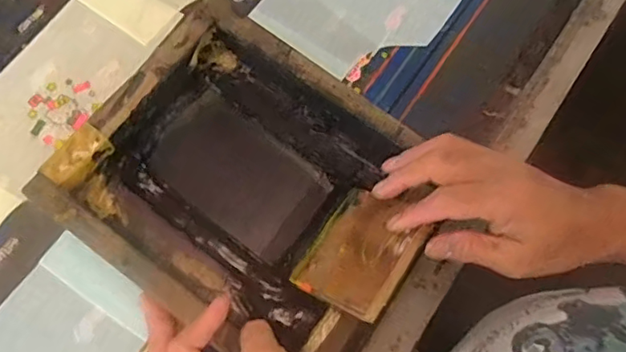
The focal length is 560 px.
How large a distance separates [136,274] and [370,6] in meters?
0.366

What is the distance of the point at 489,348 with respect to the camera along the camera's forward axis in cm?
41.8

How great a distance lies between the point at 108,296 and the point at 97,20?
28.5 cm

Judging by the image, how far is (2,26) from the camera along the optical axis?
0.581 metres

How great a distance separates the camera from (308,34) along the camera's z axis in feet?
1.919

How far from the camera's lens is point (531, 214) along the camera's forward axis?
1.282 ft

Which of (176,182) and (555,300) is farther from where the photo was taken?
(176,182)

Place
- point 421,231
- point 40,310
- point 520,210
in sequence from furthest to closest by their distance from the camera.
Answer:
point 40,310 > point 421,231 > point 520,210

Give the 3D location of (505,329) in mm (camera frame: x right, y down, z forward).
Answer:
(147, 117, 430)

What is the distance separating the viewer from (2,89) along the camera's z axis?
556 millimetres

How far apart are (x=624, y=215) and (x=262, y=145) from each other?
0.312 metres

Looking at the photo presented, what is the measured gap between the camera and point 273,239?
53.0cm

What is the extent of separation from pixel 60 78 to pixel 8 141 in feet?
0.261

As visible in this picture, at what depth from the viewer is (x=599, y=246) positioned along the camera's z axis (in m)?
0.406

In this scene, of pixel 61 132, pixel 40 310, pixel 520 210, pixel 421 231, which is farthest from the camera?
pixel 61 132

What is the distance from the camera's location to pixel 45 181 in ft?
1.512

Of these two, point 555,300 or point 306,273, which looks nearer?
point 555,300

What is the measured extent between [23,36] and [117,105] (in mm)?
173

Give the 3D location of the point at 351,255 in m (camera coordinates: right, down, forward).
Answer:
(0.032, 0.064, 0.457)

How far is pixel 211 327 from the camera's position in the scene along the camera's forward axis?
1.352 ft

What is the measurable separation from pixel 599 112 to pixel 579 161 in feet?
0.980

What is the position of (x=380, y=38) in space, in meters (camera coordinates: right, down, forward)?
(0.070, -0.143, 0.589)

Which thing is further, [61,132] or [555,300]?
[61,132]
